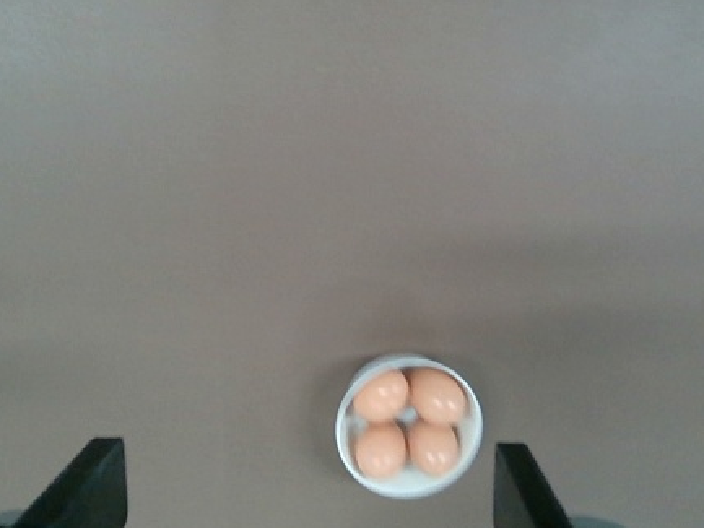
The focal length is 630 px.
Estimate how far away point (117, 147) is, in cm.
48.4
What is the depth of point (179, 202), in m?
0.496
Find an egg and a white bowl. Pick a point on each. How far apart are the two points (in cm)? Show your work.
Egg: at (438, 395), depth ≈ 49.7 cm
White bowl: at (408, 484), depth ≈ 51.2 cm
Offset across the image ≈ 8.1 cm
Depth offset = 51.2 − 49.7 = 1.5 cm
Distance = √(offset across the image² + depth offset²) = √(8.1² + 1.5²) = 8.2 cm
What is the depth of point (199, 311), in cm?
51.4
